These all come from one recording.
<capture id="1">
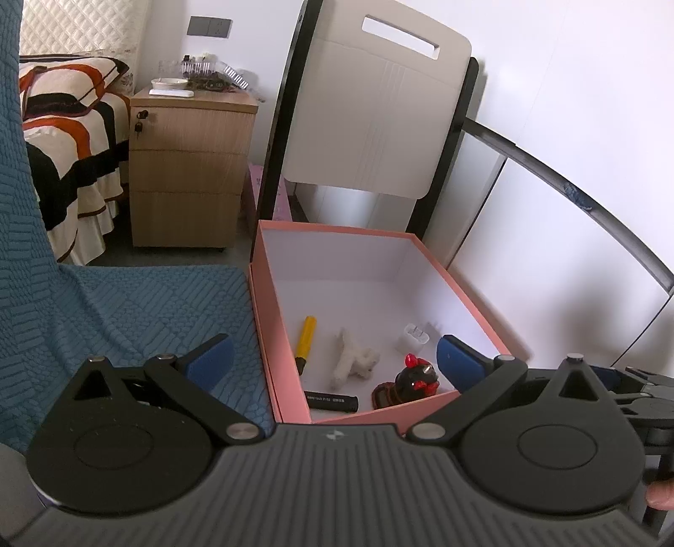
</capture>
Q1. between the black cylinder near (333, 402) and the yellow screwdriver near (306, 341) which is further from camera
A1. yellow screwdriver

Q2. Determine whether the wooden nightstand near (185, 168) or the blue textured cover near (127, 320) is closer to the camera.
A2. blue textured cover

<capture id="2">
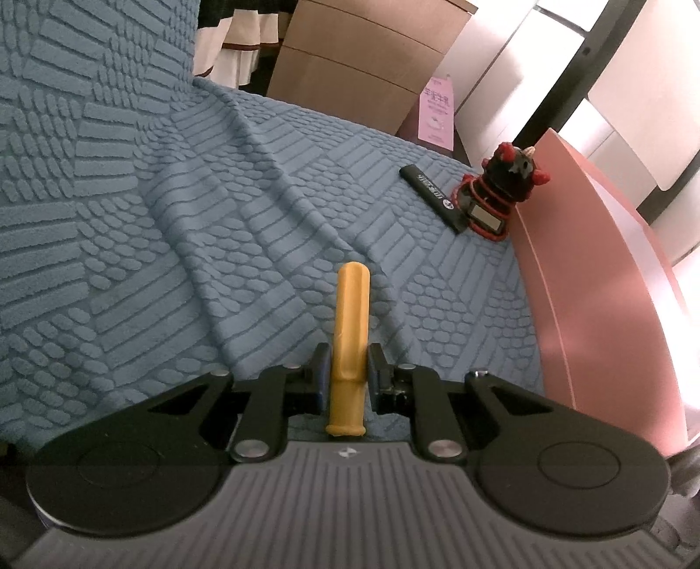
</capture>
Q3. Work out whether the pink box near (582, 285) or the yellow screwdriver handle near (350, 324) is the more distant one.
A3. pink box

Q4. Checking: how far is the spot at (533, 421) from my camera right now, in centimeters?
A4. 6.3

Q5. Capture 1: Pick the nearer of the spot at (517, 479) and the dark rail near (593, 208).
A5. spot at (517, 479)

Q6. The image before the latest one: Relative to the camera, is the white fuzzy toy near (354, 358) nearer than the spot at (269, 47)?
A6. yes

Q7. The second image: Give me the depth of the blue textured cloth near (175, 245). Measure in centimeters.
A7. 18.6

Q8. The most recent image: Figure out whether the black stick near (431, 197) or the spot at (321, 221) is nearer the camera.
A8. spot at (321, 221)

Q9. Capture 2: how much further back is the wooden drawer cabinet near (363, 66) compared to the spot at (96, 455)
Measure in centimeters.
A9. 71.3

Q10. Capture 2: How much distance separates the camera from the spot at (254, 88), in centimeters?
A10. 87.2

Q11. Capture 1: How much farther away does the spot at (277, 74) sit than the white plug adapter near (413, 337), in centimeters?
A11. 71.7

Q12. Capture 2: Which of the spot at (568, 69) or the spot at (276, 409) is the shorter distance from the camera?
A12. spot at (276, 409)

